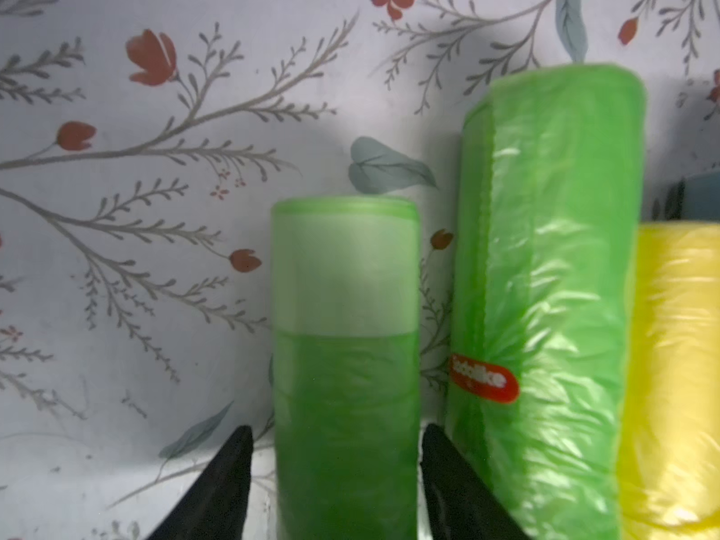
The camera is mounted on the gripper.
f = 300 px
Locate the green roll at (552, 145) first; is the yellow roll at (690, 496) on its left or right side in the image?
right
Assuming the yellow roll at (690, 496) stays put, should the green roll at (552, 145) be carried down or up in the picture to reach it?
down
